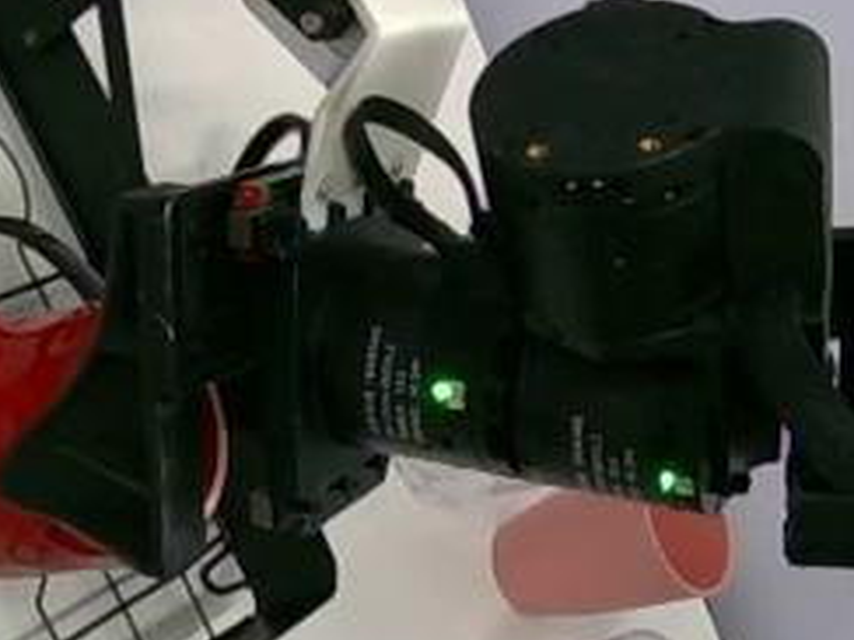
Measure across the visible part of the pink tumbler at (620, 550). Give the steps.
Real span ≈ 12.3 cm
Edges: (491, 557), (732, 544)
Span in pixels = √((732 − 491)² + (557 − 544)²) = 241 px
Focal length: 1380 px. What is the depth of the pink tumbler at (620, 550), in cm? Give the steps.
Depth = focal length × real span ÷ span in pixels = 1380 × 12.3 ÷ 241 = 70.4 cm
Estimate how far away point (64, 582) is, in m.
0.54
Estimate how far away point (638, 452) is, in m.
0.32
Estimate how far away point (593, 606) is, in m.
0.71
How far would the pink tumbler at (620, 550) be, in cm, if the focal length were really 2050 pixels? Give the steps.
Depth = focal length × real span ÷ span in pixels = 2050 × 12.3 ÷ 241 = 104.6 cm
